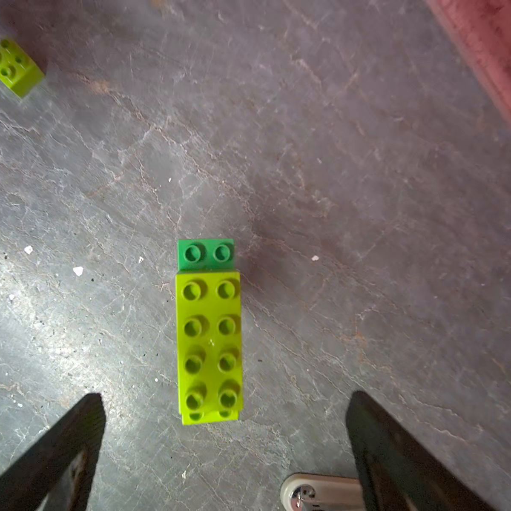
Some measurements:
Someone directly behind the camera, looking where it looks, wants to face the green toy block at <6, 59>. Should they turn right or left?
Left.
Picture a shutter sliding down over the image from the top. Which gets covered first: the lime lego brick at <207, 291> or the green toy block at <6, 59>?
The green toy block.
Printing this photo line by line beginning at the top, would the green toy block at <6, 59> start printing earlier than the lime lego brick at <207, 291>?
Yes.
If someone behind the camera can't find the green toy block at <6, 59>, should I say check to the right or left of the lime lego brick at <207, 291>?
Left.
